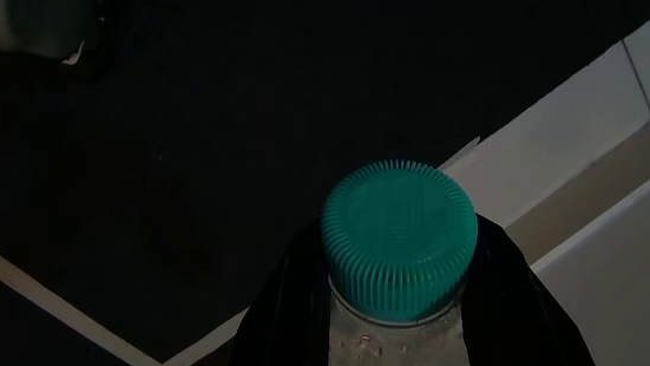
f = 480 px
Q: Would the teal ribbed cap located at (399, 221) go between two walls 4 cm apart? Format: JSON
A: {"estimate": true}
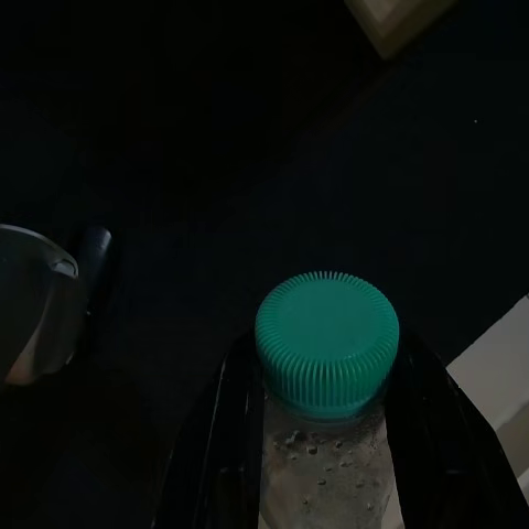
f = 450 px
Q: Would the ribbed green cap located at (327, 327) go between two walls 6.1 cm apart? Format: JSON
A: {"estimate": true}
